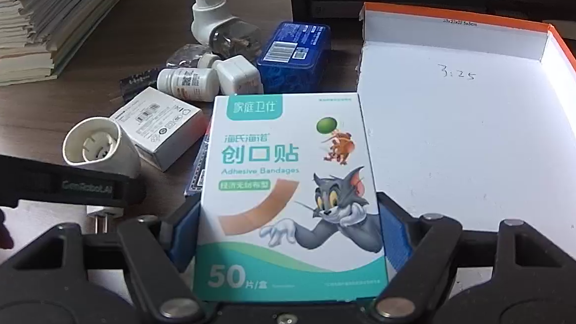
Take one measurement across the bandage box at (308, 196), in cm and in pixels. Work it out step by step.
Actual span ≈ 6.2 cm
Endpoints: (202, 198), (375, 196)
Span in the image = sqrt((375 - 202)^2 + (198 - 196)^2) = 173 px
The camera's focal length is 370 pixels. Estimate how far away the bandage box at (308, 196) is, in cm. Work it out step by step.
Depth = focal length * actual span / span in the image = 370 * 6.2 / 173 = 13.3 cm
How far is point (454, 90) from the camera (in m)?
0.343
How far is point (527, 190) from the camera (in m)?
0.243
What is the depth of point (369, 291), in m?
0.103
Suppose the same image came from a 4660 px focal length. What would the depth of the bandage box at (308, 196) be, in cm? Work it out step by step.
Depth = focal length * actual span / span in the image = 4660 * 6.2 / 173 = 167.0 cm
